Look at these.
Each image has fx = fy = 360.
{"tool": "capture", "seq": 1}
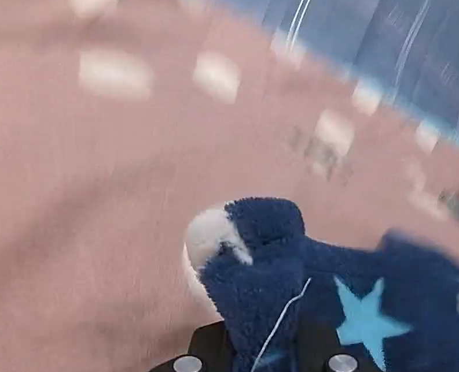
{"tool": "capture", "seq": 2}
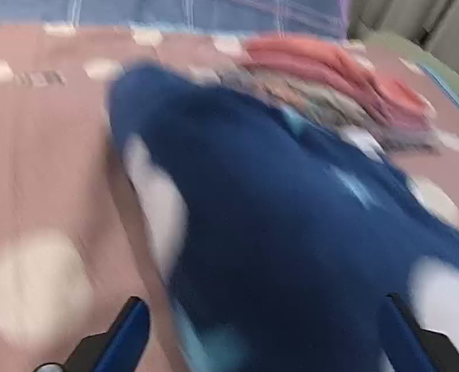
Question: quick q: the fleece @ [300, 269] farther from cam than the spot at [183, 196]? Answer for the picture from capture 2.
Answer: no

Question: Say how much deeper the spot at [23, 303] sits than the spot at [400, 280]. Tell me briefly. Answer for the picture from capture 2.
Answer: Depth difference is 27 millimeters.

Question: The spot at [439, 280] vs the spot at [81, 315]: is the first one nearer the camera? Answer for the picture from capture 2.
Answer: yes

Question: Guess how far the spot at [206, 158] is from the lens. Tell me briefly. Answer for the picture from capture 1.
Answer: About 262 millimeters.

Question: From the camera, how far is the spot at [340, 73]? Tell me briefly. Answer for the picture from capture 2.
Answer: About 413 millimeters.

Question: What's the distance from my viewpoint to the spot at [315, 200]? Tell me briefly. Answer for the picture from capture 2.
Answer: 156 millimeters, roughly.

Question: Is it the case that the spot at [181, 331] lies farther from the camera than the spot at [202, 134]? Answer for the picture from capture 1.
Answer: no

